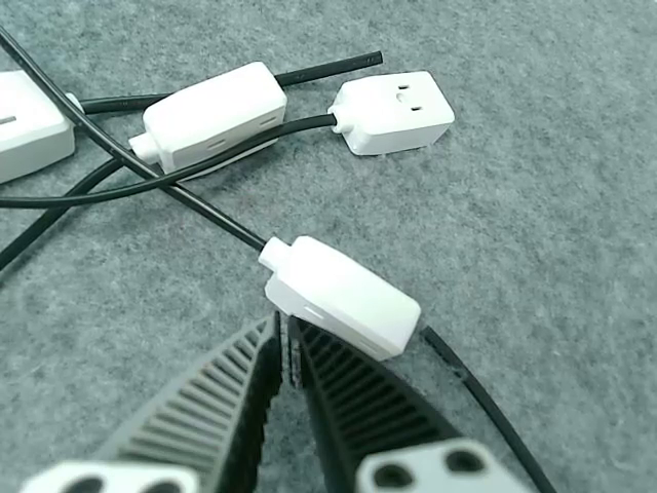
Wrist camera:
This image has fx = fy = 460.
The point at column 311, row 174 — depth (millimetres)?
Approx. 199 millimetres

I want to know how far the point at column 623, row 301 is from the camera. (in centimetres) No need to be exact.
Approx. 23 centimetres

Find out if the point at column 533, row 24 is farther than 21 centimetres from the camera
Yep

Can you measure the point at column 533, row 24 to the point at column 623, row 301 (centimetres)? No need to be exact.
Approx. 17 centimetres

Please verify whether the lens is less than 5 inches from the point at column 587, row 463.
Nope

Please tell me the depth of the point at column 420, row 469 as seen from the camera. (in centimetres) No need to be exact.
Approx. 7 centimetres

